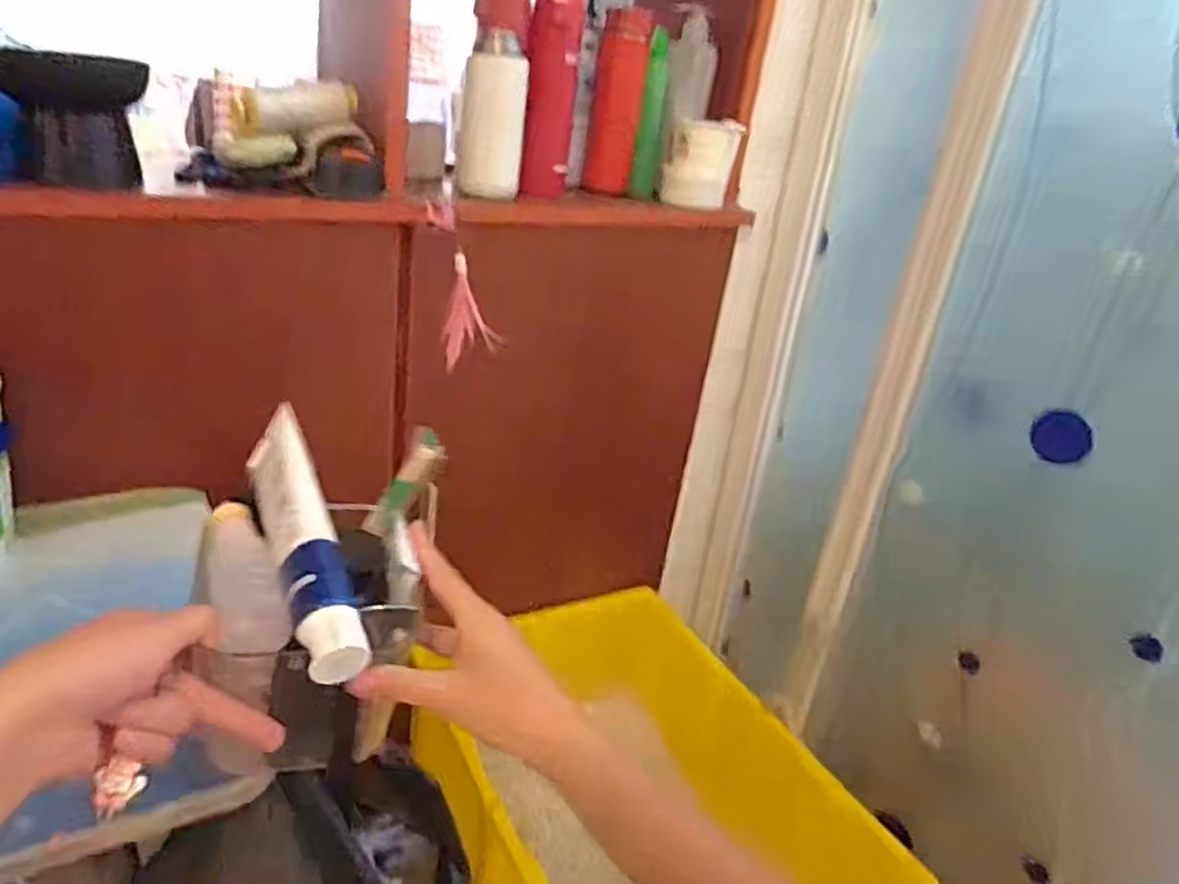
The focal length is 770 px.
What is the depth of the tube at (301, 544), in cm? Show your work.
Endpoints: (267, 423), (347, 685)
True span ≈ 15.8 cm
Span in pixels = √((347 − 267)² + (685 − 423)²) = 274 px
Distance = focal length × true span ÷ span in pixels = 770 × 15.8 ÷ 274 = 44.4 cm
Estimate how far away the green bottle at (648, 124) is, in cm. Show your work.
Endpoints: (668, 30), (639, 200)
True span ≈ 24.4 cm
Span in pixels = √((668 − 639)² + (200 − 30)²) = 172 px
Distance = focal length × true span ÷ span in pixels = 770 × 24.4 ÷ 172 = 109.2 cm
